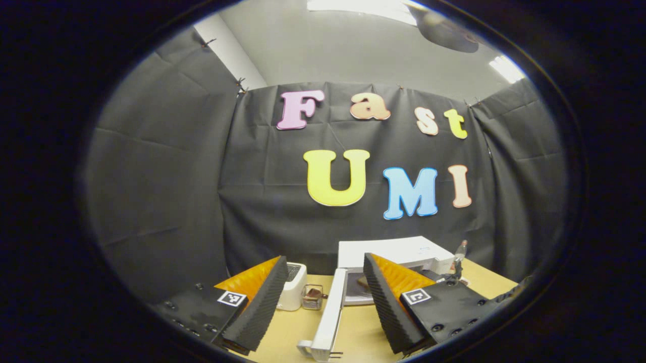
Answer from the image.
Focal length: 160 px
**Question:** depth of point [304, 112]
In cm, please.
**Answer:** Estimated at 91.6 cm.

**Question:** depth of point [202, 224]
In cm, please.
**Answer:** Estimated at 61.1 cm.

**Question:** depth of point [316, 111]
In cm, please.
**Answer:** Estimated at 91.2 cm.

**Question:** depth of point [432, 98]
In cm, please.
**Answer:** Estimated at 91.2 cm.

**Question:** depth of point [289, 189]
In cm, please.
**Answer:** Estimated at 81.5 cm.

